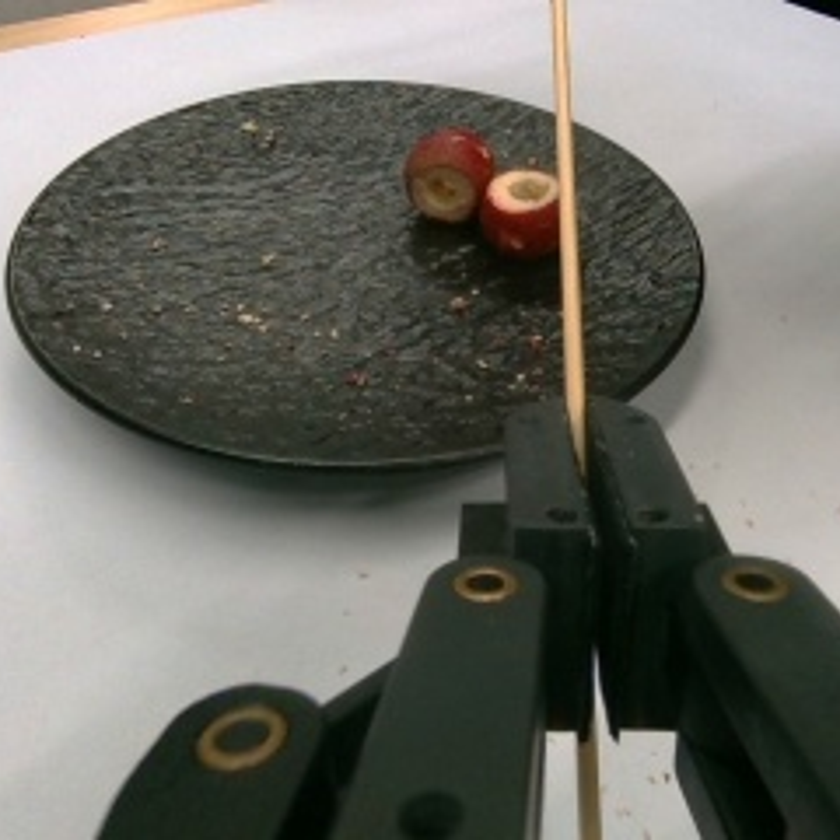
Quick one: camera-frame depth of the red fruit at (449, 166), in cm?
25.0 centimeters
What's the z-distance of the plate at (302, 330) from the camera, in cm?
22.1 centimeters
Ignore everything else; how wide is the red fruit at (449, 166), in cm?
2.8 centimeters
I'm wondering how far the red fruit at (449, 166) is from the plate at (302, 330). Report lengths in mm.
76 millimeters
